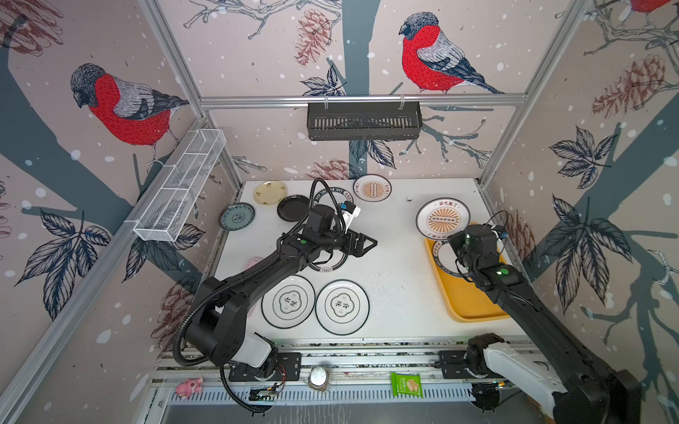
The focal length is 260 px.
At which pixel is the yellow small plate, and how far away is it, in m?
(266, 192), 1.186 m
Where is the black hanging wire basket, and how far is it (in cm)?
(325, 121), 95.5 cm
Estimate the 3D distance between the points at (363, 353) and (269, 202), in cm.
71.0
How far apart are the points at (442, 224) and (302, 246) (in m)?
0.502
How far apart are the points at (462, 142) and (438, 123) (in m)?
0.155
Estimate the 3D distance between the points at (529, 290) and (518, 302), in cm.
4.6
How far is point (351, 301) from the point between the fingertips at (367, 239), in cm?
23.0
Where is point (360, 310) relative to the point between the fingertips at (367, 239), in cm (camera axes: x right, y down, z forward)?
-1.8, 24.0, 3.6
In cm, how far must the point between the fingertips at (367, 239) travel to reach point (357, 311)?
24.3
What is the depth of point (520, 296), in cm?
51.7
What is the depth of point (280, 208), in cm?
110.7
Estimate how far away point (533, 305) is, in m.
0.498
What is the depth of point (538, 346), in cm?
47.7
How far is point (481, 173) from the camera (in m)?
1.229
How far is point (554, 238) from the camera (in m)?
0.823
